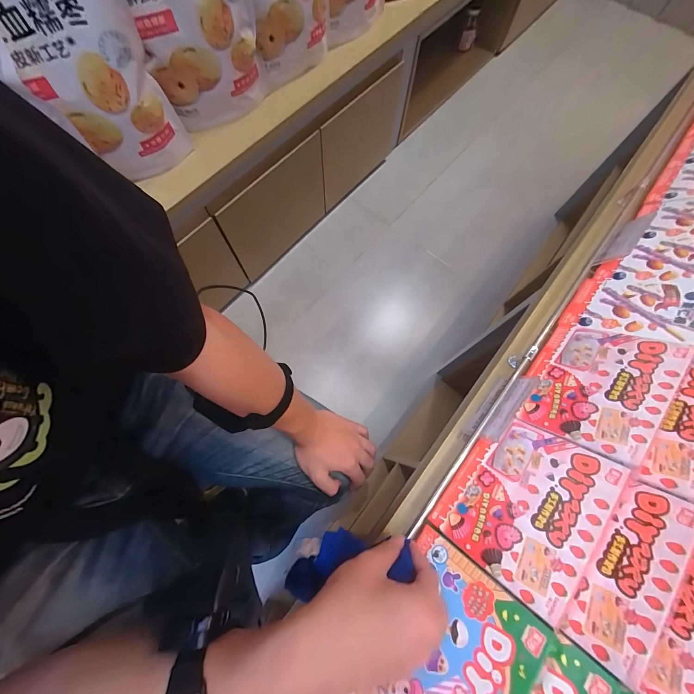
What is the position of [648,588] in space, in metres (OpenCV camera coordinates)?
(0.243, 0.194, 0.242)

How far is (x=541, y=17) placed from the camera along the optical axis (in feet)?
5.017

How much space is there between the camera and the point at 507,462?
32.5 cm

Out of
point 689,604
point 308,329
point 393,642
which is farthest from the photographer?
point 308,329

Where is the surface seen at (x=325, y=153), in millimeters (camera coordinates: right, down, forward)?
(-77, -695, 1082)

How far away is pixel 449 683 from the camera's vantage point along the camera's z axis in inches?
9.58

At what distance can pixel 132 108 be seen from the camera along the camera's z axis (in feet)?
1.908

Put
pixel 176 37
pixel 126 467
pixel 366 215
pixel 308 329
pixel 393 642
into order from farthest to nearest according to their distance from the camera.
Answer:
pixel 366 215
pixel 308 329
pixel 176 37
pixel 126 467
pixel 393 642

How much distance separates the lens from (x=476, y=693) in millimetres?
232

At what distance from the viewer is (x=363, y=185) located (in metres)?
1.377

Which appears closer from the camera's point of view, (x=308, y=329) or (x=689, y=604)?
(x=689, y=604)

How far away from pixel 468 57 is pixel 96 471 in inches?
94.18

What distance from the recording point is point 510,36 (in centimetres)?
153.1

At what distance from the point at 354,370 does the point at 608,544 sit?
2.726 feet

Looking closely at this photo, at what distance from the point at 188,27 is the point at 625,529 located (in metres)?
1.059

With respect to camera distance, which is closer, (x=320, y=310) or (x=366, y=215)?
(x=320, y=310)

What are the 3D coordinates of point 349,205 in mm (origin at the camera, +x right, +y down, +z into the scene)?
(11, -630, 1339)

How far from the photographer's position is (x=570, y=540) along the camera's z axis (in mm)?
262

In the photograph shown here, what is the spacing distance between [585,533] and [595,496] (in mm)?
35

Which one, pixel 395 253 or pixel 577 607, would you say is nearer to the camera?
pixel 577 607

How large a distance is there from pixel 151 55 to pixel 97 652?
0.933 meters

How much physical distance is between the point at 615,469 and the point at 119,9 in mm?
931

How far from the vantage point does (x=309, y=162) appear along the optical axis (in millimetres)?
1067
